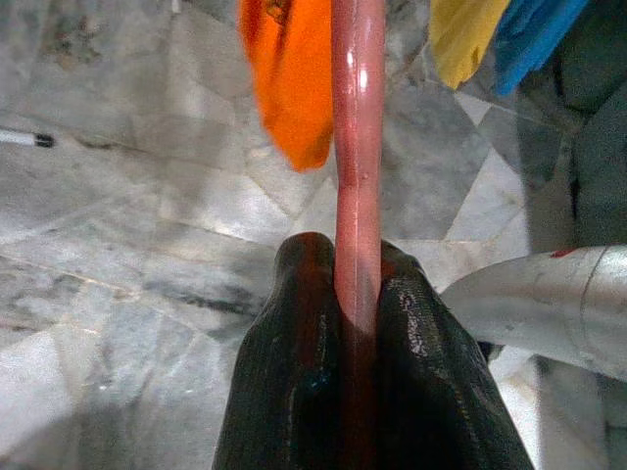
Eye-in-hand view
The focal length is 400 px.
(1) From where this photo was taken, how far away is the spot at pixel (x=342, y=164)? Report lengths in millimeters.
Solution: approximately 74 mm
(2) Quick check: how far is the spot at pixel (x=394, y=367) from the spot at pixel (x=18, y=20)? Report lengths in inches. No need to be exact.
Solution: approximately 50 in
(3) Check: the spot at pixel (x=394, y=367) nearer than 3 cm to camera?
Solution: no
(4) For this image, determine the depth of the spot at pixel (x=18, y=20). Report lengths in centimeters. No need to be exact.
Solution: approximately 96 cm
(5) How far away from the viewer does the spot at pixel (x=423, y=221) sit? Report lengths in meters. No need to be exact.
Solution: approximately 0.92 m
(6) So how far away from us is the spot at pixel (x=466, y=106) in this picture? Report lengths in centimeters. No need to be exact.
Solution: approximately 110 cm
